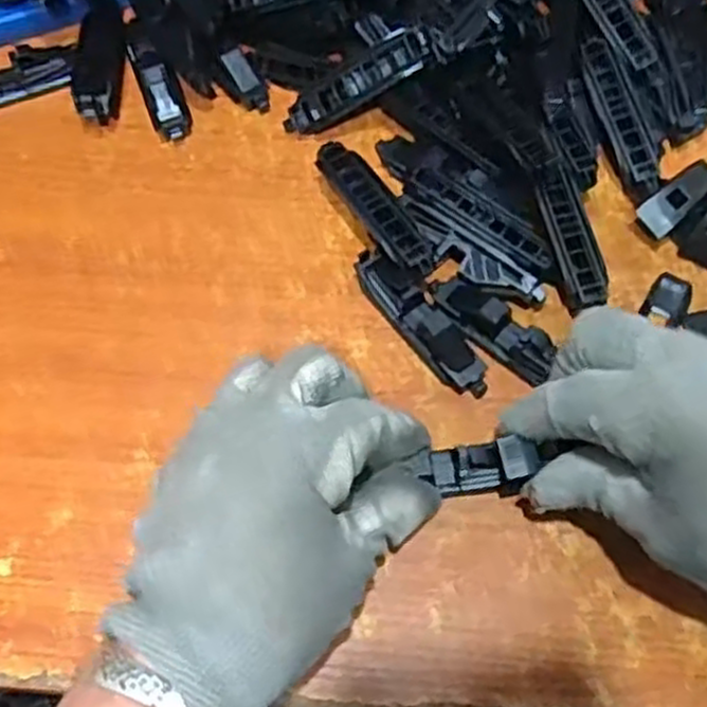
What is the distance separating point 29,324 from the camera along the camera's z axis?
374mm

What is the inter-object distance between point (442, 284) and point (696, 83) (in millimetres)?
170

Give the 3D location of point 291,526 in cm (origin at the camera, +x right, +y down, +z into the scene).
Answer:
(-2.0, 5.5, 26.5)

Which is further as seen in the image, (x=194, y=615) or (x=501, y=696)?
(x=501, y=696)

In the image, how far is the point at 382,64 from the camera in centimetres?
40.2

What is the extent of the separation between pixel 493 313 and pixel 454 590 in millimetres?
116

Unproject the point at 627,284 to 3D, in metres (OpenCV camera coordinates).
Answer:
(0.126, -0.032, 0.384)

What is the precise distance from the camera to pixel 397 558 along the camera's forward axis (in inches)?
12.97

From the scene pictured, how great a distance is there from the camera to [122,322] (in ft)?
1.236

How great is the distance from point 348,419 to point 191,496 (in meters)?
0.060

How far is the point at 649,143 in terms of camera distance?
0.402 metres

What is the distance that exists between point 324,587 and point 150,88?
26.6 cm

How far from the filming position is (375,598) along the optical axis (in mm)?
323

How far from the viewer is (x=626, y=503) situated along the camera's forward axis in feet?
0.953

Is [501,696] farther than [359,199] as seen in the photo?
No

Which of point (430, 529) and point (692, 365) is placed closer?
point (692, 365)

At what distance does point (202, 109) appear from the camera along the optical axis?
16.99 inches

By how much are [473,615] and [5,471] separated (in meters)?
0.199

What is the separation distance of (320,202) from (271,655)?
0.221m

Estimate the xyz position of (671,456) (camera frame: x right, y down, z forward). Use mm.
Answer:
(101, 33, 264)

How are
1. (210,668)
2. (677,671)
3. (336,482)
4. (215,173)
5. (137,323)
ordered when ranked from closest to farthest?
(210,668) → (336,482) → (677,671) → (137,323) → (215,173)

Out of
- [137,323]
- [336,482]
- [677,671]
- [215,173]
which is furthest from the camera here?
[215,173]

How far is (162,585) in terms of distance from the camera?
26.6cm
